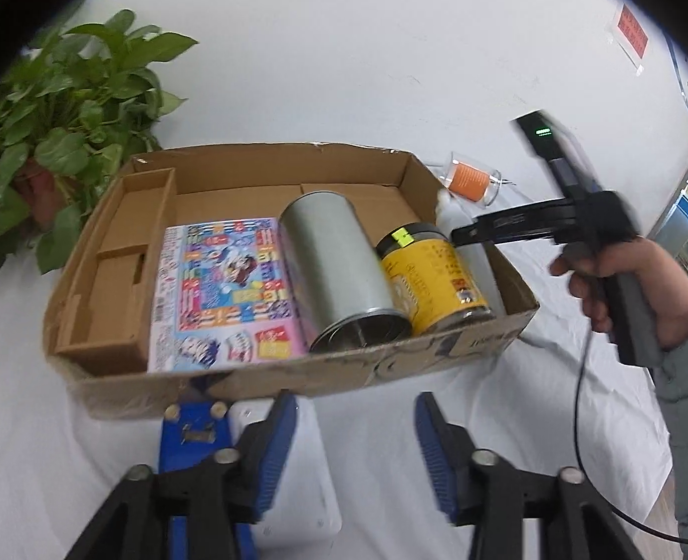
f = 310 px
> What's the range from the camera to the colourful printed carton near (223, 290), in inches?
Approximately 10.4 inches.
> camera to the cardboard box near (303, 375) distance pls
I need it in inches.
Approximately 8.3 inches.
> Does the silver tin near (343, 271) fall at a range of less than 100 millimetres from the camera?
No.
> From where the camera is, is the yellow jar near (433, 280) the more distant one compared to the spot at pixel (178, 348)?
Yes.
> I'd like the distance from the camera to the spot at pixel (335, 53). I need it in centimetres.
Approximately 43.7 centimetres.
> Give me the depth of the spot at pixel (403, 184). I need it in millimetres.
Approximately 503 millimetres.
